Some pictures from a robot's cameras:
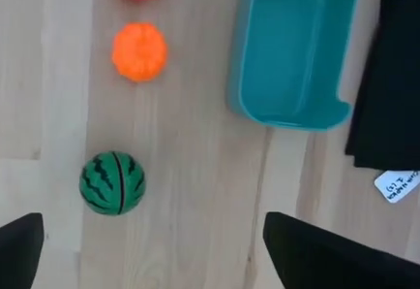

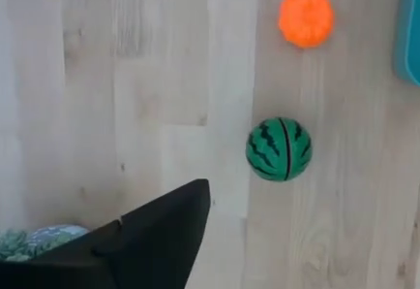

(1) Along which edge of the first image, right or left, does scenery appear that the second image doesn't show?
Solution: Right
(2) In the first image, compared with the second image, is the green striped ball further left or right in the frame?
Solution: Left
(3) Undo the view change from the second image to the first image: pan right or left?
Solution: Left
